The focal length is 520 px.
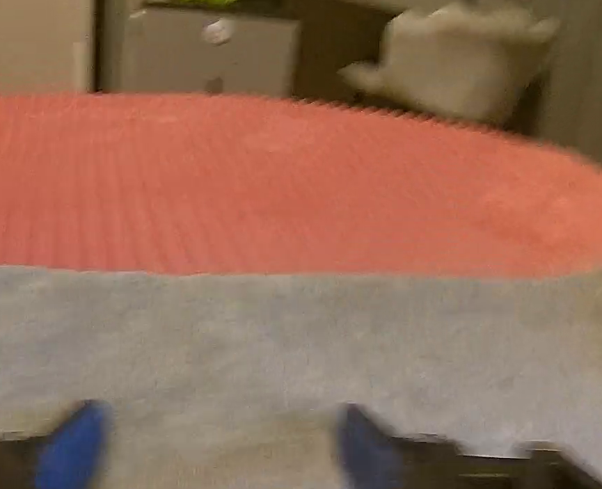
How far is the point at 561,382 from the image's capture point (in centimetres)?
20.6

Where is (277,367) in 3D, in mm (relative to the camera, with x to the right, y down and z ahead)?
(-8, 43, 179)

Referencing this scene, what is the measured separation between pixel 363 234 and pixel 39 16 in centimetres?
161.1

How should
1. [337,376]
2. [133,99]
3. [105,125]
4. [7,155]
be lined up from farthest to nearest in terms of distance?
[133,99], [105,125], [7,155], [337,376]

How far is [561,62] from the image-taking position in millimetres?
1324

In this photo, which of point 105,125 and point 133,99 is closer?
point 105,125

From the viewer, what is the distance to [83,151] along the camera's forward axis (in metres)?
0.313

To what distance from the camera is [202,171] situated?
317mm

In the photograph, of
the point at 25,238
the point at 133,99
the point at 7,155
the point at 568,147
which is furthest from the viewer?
the point at 568,147

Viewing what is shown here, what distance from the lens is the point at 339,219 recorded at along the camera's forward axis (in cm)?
29.9

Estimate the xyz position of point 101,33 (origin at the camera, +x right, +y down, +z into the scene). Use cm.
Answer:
(-52.7, -59.8, 128.8)

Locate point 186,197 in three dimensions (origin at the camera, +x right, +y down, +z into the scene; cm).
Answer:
(-6.3, -2.7, 28.5)

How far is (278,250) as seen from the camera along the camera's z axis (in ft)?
0.845

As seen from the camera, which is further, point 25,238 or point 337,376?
point 25,238

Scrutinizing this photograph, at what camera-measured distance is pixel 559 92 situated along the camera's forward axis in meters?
1.350

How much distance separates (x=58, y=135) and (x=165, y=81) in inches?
38.56

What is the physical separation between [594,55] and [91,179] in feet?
4.557

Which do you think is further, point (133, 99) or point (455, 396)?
point (133, 99)

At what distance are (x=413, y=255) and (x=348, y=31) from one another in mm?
1217

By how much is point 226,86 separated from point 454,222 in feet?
3.532

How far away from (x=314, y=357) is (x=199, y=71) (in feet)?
3.913

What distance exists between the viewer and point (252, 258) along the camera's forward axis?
9.68 inches

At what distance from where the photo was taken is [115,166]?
11.89 inches
